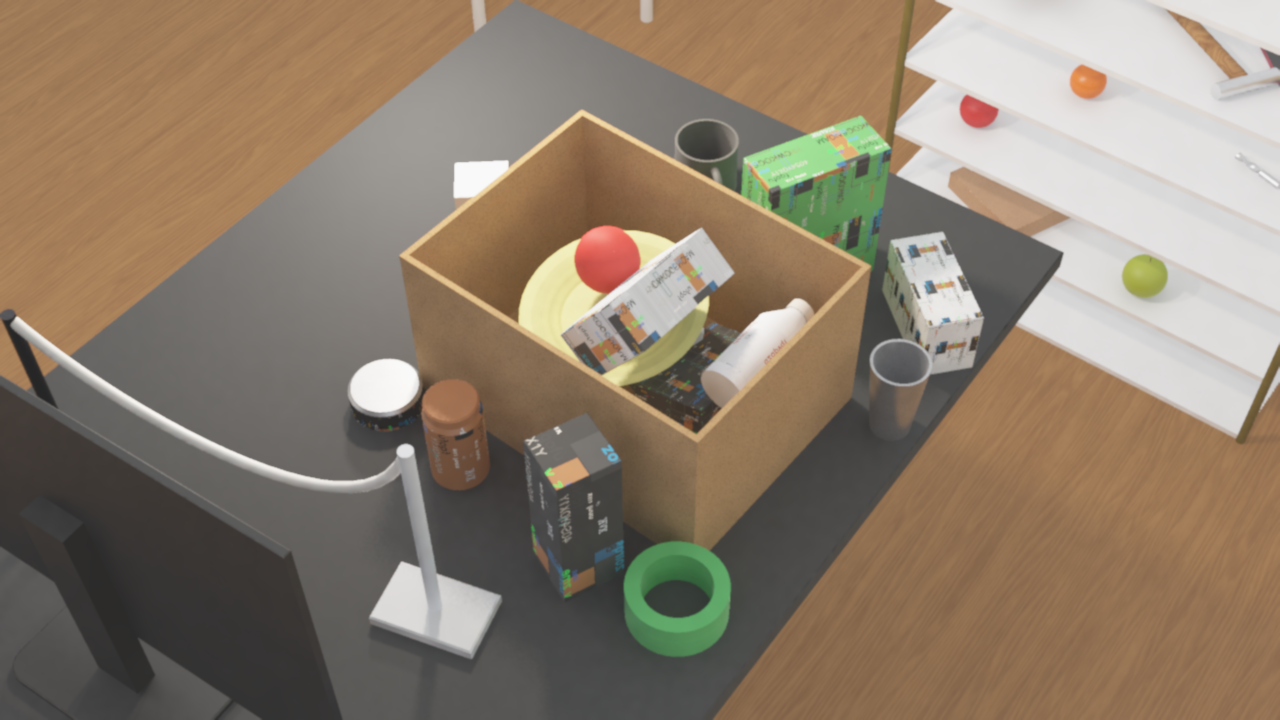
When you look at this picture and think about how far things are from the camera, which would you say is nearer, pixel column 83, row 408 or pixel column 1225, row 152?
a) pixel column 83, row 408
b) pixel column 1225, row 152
a)
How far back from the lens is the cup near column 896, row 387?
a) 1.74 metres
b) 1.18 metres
a)
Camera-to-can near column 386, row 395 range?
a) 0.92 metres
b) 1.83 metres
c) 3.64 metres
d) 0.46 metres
b)
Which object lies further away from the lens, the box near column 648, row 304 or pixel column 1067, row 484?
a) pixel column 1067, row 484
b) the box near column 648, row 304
a)
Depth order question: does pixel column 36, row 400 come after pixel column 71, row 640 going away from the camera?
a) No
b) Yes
a)
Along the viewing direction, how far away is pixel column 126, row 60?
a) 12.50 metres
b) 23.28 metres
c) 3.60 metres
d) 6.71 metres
c)
